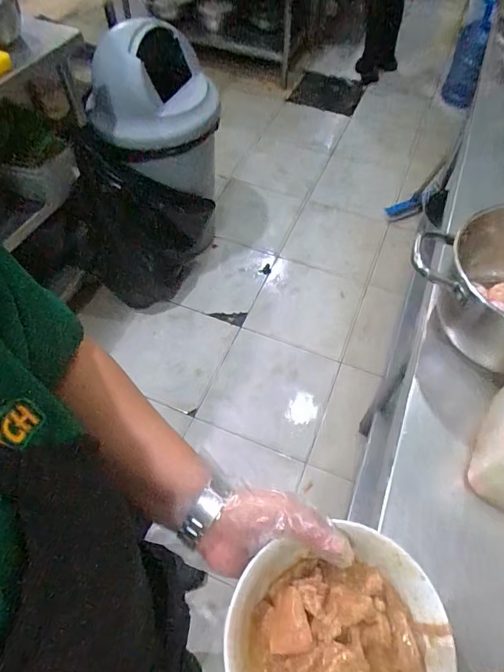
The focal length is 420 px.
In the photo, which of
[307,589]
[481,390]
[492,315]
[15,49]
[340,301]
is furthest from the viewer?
[340,301]

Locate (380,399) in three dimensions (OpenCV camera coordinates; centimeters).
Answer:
(41.2, 20.4, 136.3)

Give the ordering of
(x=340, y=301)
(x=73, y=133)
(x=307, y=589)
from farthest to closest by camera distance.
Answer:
(x=340, y=301)
(x=73, y=133)
(x=307, y=589)

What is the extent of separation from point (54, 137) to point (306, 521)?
5.593 feet

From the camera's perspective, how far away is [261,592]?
371mm

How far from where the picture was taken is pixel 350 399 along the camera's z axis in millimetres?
1609

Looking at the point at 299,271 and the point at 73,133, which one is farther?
the point at 299,271

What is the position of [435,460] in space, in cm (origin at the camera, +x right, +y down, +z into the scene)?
(21.2, 14.3, 48.9)

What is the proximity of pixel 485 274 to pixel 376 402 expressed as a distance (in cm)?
81.6

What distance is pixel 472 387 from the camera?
0.552 m

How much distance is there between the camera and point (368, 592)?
0.344m

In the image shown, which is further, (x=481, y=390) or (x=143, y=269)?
(x=143, y=269)

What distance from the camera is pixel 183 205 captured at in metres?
1.820

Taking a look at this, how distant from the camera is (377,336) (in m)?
1.697

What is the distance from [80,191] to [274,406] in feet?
3.734

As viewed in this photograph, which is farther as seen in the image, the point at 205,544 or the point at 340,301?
the point at 340,301

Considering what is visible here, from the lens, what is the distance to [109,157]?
1.620m

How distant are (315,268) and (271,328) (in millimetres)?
401

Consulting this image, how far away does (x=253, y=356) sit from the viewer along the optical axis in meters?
1.715

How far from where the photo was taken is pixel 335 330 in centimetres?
174.8

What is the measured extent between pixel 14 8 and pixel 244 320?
127.7 centimetres

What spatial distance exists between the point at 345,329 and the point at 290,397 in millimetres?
371

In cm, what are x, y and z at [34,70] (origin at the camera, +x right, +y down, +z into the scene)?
(-75.0, -91.3, 146.2)
